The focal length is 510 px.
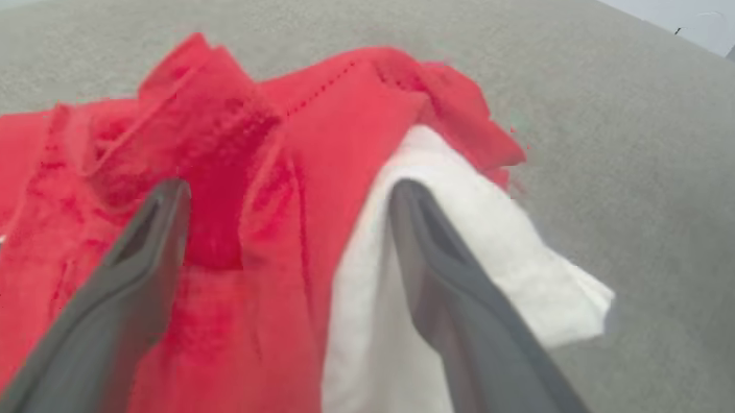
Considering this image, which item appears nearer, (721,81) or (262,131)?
(262,131)

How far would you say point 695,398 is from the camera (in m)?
0.21

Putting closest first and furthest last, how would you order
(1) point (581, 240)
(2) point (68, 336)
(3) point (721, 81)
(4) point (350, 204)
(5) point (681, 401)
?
(2) point (68, 336)
(4) point (350, 204)
(5) point (681, 401)
(1) point (581, 240)
(3) point (721, 81)

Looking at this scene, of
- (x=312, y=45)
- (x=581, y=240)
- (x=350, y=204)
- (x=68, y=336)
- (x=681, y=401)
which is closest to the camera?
(x=68, y=336)

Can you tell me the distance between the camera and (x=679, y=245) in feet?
0.84

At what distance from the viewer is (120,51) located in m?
0.26

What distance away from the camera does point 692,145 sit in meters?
0.32

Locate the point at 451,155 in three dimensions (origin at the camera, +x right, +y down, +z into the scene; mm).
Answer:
(20, -13, 128)

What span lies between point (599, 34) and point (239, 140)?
37.3cm

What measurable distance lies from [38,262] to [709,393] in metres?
0.23

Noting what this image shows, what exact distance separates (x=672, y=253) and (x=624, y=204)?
0.03 m

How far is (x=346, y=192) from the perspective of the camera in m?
0.11

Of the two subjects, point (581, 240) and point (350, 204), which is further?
point (581, 240)

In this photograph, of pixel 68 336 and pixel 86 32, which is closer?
pixel 68 336

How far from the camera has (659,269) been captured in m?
0.24

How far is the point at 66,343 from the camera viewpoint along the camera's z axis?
66mm

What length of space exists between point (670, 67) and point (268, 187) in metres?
0.37

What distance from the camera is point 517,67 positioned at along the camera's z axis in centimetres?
33.3

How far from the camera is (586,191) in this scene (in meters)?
0.26

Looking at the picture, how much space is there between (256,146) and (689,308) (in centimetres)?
20.8

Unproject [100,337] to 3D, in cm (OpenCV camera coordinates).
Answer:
(-3.7, 1.8, 6.9)

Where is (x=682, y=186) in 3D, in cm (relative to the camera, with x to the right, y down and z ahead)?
(16.5, -1.2, 28.7)

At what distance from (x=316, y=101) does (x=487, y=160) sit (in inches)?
2.46
